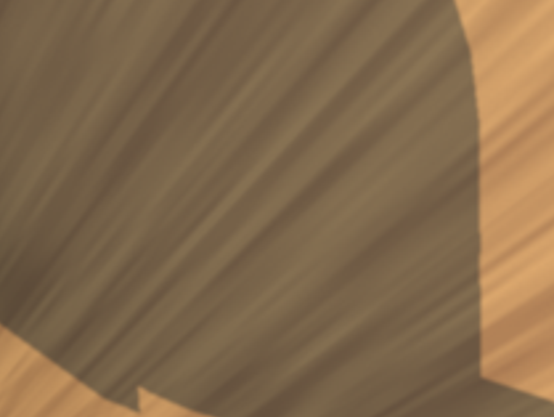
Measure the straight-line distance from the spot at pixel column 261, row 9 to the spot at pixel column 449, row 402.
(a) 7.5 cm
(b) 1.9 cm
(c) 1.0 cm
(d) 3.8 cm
(a) 7.5 cm
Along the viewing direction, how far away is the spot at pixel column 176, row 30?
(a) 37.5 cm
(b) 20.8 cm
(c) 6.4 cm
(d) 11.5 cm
(d) 11.5 cm
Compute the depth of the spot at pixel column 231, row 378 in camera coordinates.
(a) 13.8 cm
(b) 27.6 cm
(a) 13.8 cm
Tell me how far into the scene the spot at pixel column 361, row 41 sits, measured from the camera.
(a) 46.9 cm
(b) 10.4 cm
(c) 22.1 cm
(b) 10.4 cm
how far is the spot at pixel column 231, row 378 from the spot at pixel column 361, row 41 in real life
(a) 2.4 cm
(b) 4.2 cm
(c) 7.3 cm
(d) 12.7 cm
(c) 7.3 cm
